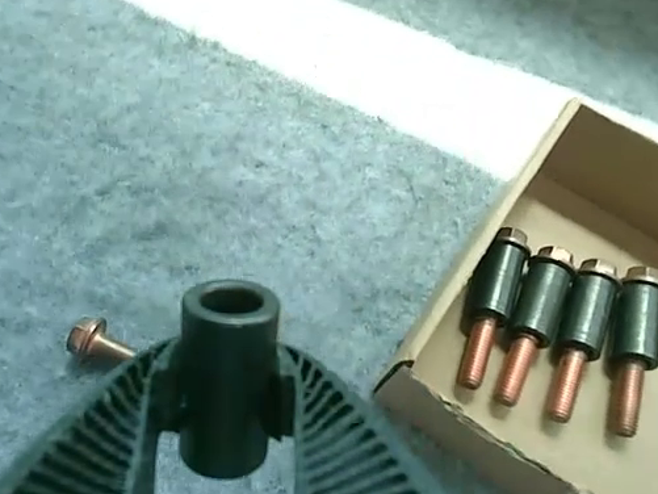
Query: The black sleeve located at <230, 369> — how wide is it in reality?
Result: about 19 millimeters
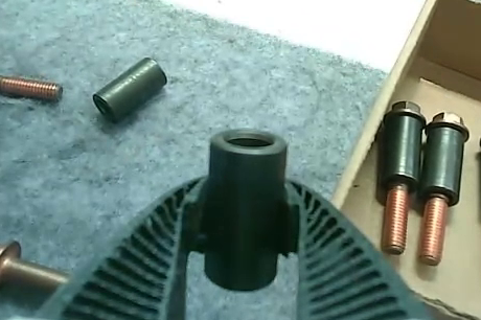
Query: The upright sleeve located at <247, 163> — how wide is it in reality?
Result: about 22 millimeters
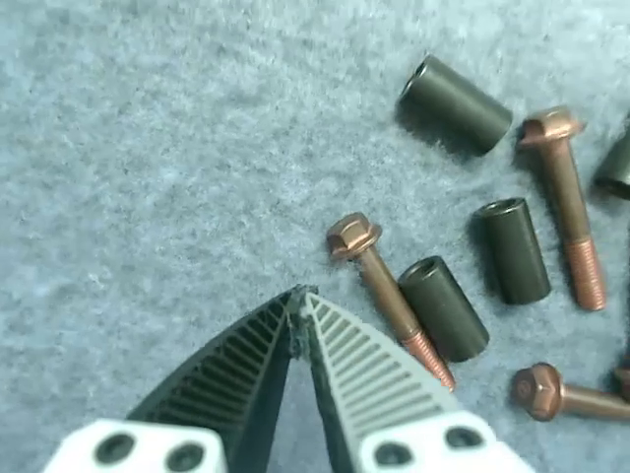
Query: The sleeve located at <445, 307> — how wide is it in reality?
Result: about 18 millimeters
